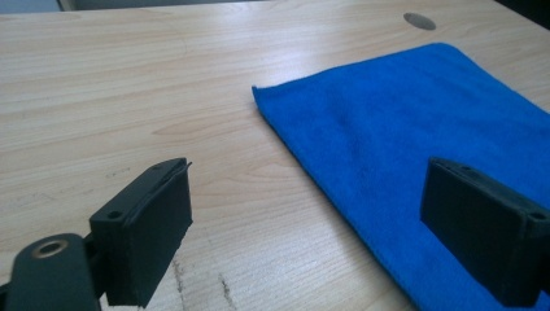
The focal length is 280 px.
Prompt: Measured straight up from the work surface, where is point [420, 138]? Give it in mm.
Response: 0

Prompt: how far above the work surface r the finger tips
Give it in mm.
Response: 68

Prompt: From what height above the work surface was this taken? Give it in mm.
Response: 159

